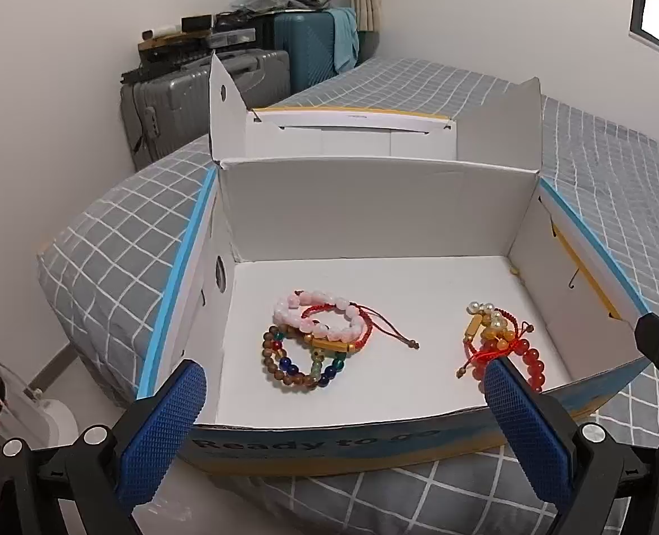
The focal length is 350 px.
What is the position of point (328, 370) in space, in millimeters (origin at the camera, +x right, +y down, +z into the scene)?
(-1, 83, 272)

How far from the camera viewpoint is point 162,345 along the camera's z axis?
161 millimetres

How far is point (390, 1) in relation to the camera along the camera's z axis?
3.448ft

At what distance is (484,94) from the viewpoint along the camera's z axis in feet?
3.09

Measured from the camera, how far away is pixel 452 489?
0.670 ft

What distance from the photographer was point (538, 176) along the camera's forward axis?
1.040ft

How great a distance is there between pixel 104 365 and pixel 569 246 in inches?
20.39

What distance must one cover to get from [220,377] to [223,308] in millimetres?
64

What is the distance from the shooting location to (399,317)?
0.32m

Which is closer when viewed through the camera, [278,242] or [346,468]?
[346,468]

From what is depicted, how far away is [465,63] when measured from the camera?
1.08m

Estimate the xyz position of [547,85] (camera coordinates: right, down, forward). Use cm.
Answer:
(79.4, -67.3, 95.5)

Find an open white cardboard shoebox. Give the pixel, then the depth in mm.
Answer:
(375, 390), 267 mm

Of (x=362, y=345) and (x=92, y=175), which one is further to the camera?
(x=92, y=175)

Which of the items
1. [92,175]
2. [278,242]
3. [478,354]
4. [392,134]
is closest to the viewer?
[478,354]

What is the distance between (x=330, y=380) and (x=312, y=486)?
8.9cm

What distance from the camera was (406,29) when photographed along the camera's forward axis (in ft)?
3.63

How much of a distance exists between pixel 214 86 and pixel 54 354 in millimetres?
997
